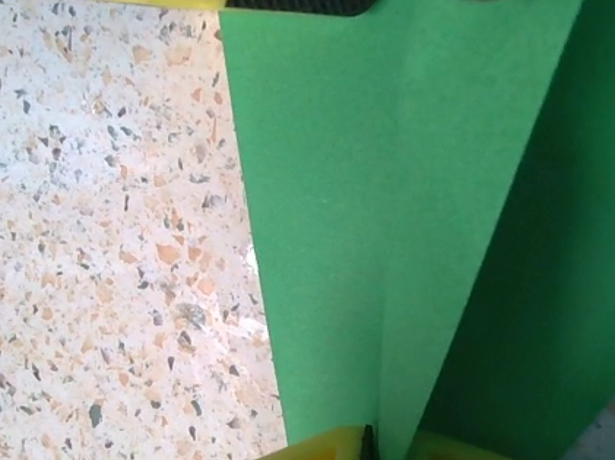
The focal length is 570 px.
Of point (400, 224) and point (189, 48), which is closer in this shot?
point (400, 224)

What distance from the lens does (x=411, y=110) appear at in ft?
0.273

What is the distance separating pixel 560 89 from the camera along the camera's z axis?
74 mm

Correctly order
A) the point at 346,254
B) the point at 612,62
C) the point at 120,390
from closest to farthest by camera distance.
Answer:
the point at 612,62 → the point at 346,254 → the point at 120,390

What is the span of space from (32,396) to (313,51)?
0.327ft

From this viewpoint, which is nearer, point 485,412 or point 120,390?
point 485,412

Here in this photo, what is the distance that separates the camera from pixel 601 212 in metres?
0.073

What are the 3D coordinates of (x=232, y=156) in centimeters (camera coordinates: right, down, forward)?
(-1.3, -1.3, 10.5)

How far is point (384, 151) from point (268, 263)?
0.095 ft

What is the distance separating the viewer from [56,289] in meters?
0.129

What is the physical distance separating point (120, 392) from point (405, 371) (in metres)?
0.069

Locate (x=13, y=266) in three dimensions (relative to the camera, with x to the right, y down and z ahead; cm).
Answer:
(-6.5, 0.8, 13.5)

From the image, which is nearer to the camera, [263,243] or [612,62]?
[612,62]

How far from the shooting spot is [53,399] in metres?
0.131

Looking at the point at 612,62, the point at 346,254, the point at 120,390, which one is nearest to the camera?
the point at 612,62

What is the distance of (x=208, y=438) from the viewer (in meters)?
0.111

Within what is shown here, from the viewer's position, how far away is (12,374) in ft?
0.451

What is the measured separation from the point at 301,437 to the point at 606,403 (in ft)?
0.166

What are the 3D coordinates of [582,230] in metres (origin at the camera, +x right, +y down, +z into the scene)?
(0.038, 0.000, 0.074)

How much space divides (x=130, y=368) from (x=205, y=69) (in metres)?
0.061

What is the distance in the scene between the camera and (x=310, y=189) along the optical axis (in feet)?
0.315

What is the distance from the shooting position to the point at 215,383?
110mm

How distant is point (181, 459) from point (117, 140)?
0.210ft
